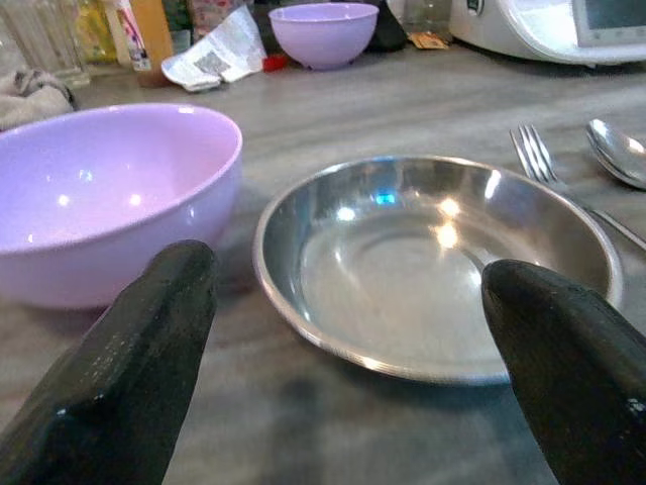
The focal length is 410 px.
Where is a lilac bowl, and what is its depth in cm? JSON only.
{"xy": [324, 35], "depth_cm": 47.8}
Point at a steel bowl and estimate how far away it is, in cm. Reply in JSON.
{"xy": [373, 250], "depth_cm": 21.7}
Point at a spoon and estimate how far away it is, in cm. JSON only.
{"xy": [620, 152], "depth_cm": 27.1}
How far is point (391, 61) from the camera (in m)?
0.537
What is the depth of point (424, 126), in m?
0.362
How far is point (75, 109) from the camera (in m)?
0.446
